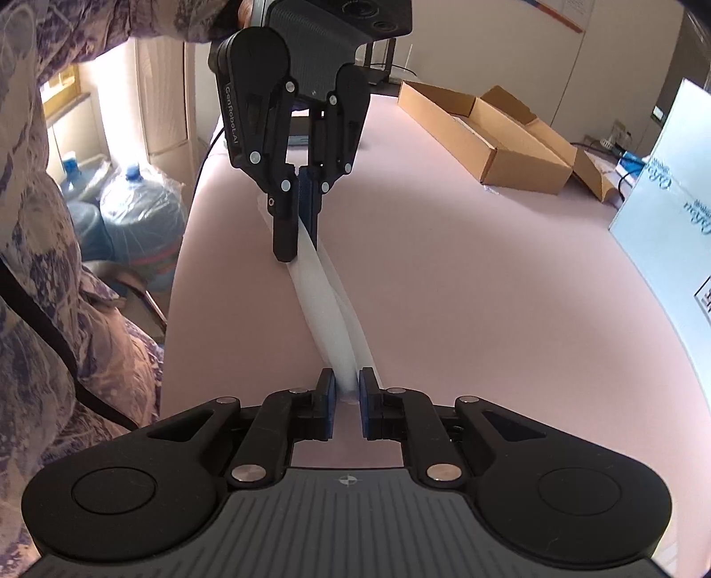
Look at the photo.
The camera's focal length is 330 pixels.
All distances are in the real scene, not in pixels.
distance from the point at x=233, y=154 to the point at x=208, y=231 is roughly 0.09 m
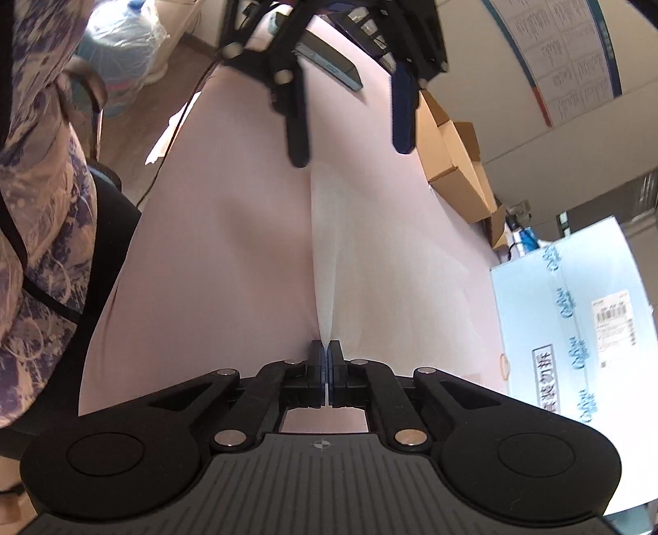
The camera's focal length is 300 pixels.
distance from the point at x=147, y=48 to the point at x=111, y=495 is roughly 1.00 m
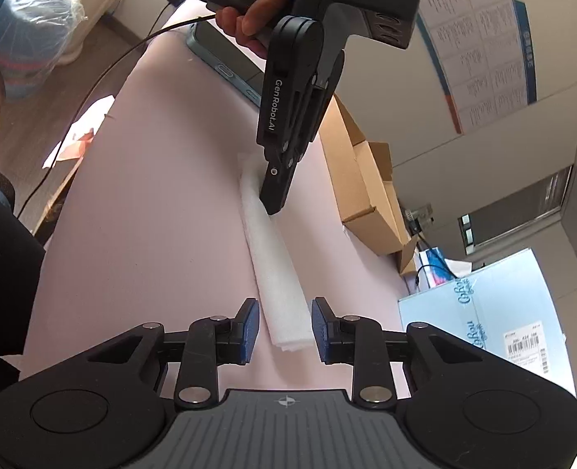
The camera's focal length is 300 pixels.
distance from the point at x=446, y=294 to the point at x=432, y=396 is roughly 0.52 m
